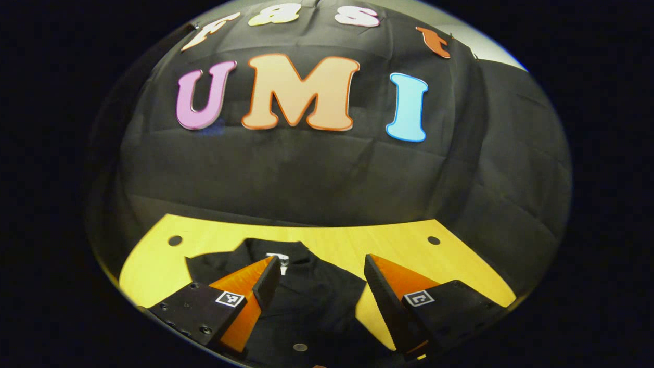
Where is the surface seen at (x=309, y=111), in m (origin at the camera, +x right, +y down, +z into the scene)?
(-0.049, -0.239, 0.436)

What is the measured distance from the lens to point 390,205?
549mm

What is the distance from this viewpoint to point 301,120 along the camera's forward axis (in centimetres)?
44.4

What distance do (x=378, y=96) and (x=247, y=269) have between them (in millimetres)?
553

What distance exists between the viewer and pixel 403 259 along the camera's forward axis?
0.382 meters

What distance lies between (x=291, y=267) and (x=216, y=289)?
0.258 m

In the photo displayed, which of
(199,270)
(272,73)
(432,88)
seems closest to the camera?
(199,270)

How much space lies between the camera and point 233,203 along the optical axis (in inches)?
19.47

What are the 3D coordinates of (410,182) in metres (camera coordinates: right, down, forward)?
(0.291, -0.005, 0.521)

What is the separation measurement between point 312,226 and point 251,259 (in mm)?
293

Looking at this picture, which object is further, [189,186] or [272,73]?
[189,186]

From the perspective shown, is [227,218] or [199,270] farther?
[227,218]

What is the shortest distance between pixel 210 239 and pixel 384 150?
58.0 centimetres

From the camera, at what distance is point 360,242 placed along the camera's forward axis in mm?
456

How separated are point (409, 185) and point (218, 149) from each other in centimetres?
65.5

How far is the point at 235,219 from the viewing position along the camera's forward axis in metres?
0.507

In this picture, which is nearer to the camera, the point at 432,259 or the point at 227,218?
the point at 432,259

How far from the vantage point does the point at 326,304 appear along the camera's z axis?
0.691 ft

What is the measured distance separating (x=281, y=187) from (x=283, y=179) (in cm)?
3.2

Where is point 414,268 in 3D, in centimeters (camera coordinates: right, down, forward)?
(23.6, 25.4, 34.1)

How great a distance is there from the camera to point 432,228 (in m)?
0.531

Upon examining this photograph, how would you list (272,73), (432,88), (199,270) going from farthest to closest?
(432,88), (272,73), (199,270)

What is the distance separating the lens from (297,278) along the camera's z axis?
0.261 meters
